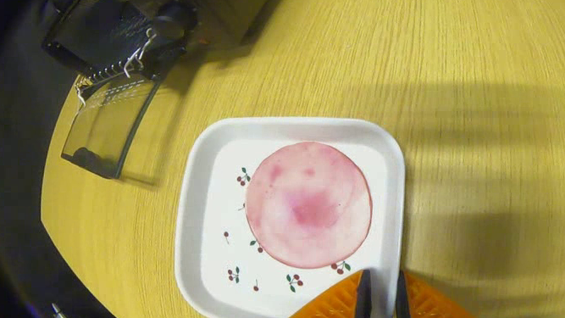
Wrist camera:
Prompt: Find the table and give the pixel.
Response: (x=502, y=108)

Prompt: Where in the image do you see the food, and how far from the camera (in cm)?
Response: (x=308, y=203), 17.3 centimeters

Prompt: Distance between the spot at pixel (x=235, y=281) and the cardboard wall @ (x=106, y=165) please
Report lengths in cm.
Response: no cardboard wall visible

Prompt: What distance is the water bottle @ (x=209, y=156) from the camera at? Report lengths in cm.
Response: not in the image

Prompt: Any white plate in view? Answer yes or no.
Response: yes

